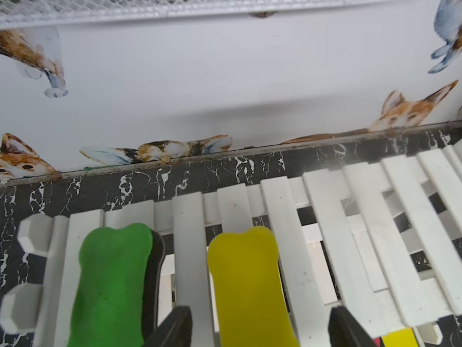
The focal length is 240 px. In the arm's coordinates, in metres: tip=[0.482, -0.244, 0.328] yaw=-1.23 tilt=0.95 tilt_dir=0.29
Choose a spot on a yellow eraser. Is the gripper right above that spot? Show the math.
Yellow eraser: at (253, 290)
Going straight down, the gripper lands at: (261, 318)
Error right in the image ≈ -0.004 m
Error up in the image ≈ 0.011 m
Image right, in the arm's axes = (cos(yaw), sin(yaw)) = (cos(-1.23), sin(-1.23)) = (0.334, -0.942)
Image up, in the arm's axes = (-sin(yaw), cos(yaw)) = (0.942, 0.334)
Move = error right × image right + error up × image up = -0.004 × (0.334, -0.942) + 0.011 × (0.942, 0.334) = (0.009, 0.007) m
Goal = tip + move = (0.482, -0.244) + (0.009, 0.007) = (0.491, -0.237) m
Distance to move = √(0.009² + 0.007²) = 0.011 m
Lined up (within 0.02 m)? 0.011 < 0.02, so yes
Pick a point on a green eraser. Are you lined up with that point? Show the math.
Green eraser: at (106, 308)
Going straight down, the gripper lands at: (261, 318)
Error right in the image ≈ -0.073 m
Error up in the image ≈ 0.005 m
Image right, in the arm's axes = (cos(yaw), sin(yaw)) = (cos(-1.23), sin(-1.23)) = (0.334, -0.942)
Image up, in the arm's axes = (-sin(yaw), cos(yaw)) = (0.942, 0.334)
Move = error right × image right + error up × image up = -0.073 × (0.334, -0.942) + 0.005 × (0.942, 0.334) = (-0.020, 0.070) m
Goal = tip + move = (0.482, -0.244) + (-0.020, 0.070) = (0.462, -0.174) m
Distance to move = √((-0.020)² + 0.070²) = 0.073 m
Lined up (within 0.02 m)? 0.073 ≥ 0.02, so no
